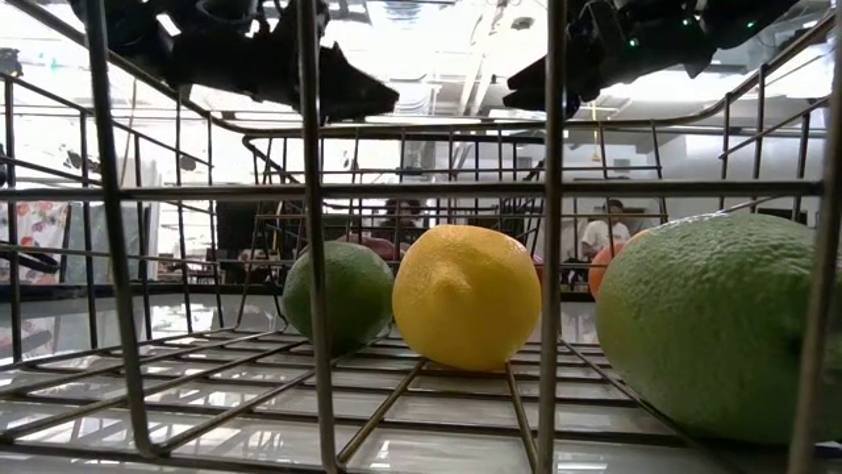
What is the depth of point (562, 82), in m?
0.437
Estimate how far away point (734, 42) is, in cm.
46.5
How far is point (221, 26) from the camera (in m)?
0.430
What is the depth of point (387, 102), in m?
0.426
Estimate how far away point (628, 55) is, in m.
0.451
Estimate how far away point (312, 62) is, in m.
0.351
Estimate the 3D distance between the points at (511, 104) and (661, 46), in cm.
16.2
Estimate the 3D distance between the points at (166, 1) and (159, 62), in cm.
5.6
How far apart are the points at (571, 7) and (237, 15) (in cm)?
34.7
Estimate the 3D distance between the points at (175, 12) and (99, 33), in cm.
6.6
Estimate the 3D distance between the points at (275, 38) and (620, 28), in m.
0.318
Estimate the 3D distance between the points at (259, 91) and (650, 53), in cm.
40.3
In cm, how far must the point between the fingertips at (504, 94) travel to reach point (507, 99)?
2.6
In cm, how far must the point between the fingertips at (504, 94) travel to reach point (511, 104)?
2.8
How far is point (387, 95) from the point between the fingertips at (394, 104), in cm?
3.1
